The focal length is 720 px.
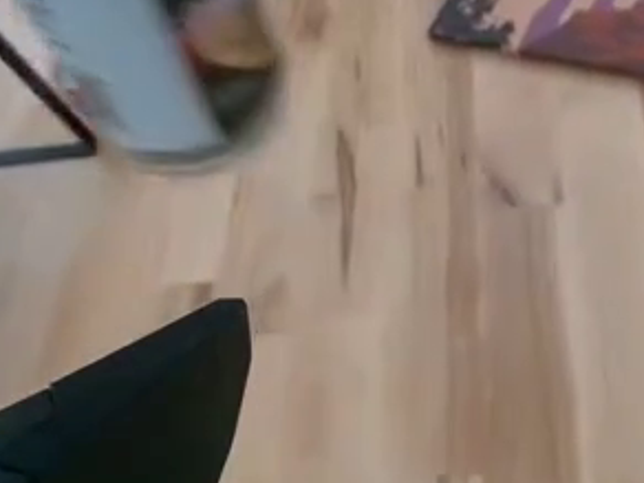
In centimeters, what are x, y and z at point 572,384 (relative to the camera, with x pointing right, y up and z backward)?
(10.5, -6.0, -29.1)

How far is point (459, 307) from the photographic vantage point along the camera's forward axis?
1.072ft

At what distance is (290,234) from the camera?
379 millimetres

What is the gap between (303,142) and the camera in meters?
0.412

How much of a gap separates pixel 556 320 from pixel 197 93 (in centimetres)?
19.4

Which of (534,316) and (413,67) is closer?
(534,316)

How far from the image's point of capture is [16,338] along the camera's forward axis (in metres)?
0.399

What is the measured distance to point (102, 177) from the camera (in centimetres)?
44.5

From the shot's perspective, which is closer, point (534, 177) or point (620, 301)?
point (620, 301)

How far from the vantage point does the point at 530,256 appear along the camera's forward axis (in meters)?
0.328

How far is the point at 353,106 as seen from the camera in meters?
0.415

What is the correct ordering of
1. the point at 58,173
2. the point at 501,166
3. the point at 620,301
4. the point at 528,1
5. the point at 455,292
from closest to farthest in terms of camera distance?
the point at 620,301
the point at 455,292
the point at 501,166
the point at 528,1
the point at 58,173

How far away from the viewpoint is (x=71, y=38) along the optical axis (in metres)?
0.178

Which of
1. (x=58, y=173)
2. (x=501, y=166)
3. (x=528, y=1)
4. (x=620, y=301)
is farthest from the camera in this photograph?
(x=58, y=173)

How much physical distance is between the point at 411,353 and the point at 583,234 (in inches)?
3.88

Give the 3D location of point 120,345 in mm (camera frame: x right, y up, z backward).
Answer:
(-99, -51, -376)

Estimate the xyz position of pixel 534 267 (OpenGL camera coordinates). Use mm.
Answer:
(99, -12, -324)

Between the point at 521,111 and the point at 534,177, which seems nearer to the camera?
the point at 534,177

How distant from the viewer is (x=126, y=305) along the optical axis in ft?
1.271

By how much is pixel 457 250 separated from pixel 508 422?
88 millimetres

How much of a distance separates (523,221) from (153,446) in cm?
28.4

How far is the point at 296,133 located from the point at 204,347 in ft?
1.091

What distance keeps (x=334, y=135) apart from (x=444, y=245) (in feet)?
0.335
